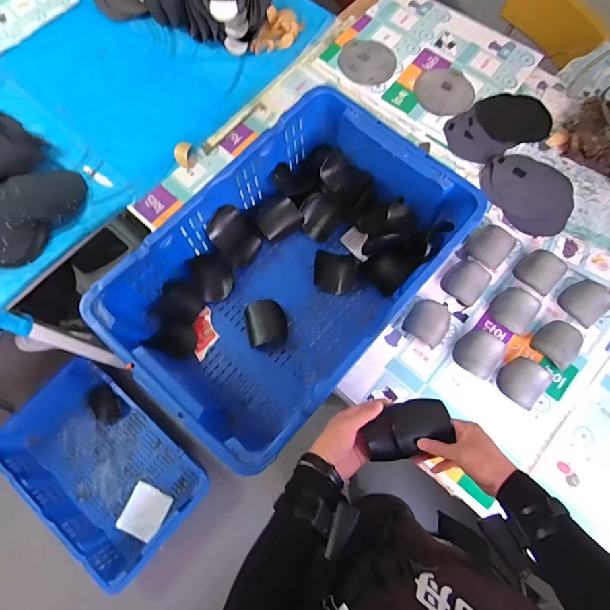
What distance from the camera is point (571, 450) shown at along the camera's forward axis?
0.82m

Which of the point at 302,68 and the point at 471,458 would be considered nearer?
the point at 471,458

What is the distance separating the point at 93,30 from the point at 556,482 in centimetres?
161.1

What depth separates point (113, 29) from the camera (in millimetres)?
1137

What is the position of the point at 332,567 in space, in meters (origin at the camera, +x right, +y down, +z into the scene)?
(0.037, 0.354, 0.543)

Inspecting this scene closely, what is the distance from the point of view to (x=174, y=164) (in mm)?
997

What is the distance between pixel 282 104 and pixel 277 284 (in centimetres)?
50.5

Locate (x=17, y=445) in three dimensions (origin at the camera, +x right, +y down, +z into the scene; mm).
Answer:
(-1028, 503, 1442)

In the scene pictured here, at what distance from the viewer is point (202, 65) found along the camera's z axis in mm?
1099

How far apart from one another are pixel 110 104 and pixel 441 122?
0.87 metres

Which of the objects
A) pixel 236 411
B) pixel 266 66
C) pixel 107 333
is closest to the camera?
pixel 107 333

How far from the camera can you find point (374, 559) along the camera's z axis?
1.731 feet

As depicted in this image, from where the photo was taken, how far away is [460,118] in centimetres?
105.8

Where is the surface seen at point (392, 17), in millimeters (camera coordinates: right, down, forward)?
(254, -837, 1171)

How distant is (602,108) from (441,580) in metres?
1.20

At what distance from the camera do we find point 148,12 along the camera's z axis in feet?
3.71

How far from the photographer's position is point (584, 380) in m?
0.88

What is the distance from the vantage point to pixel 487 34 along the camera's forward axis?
45.35 inches

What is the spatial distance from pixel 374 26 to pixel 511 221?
2.269 feet

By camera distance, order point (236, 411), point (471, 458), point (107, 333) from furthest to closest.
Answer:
1. point (236, 411)
2. point (107, 333)
3. point (471, 458)

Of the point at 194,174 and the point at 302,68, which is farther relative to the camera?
the point at 302,68

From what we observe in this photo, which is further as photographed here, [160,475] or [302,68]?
[160,475]

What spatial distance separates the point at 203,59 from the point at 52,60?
0.42 metres
